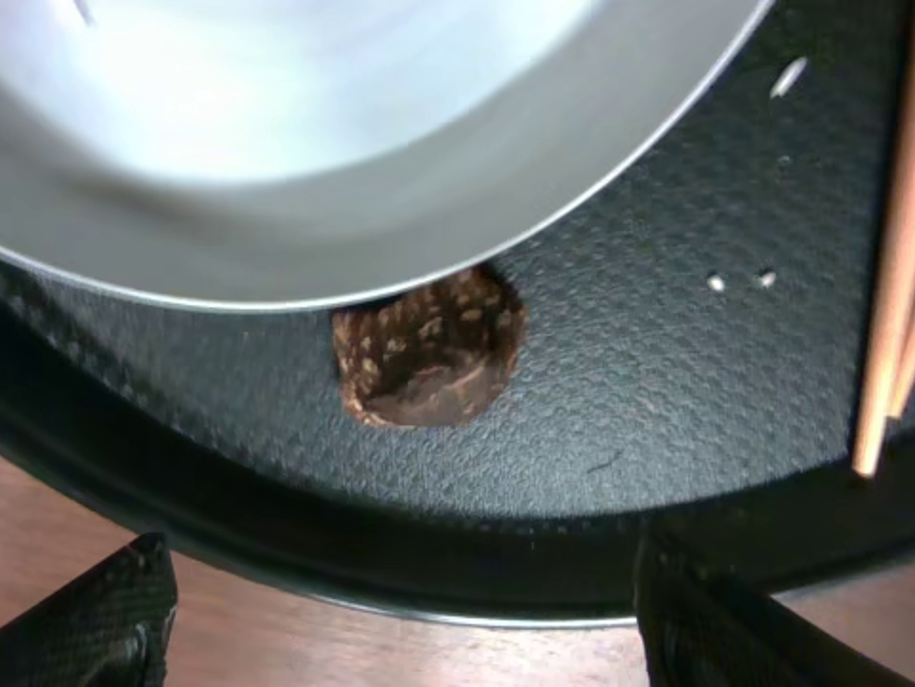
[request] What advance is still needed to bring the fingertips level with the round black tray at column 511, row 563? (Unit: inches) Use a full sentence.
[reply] The approach-axis offset between the TCP and the round black tray is 2.1in.
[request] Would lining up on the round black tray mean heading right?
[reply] yes
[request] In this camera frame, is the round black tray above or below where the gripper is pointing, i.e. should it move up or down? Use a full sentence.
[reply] Seen from the hand camera, aiming at the round black tray calls for a shift down.
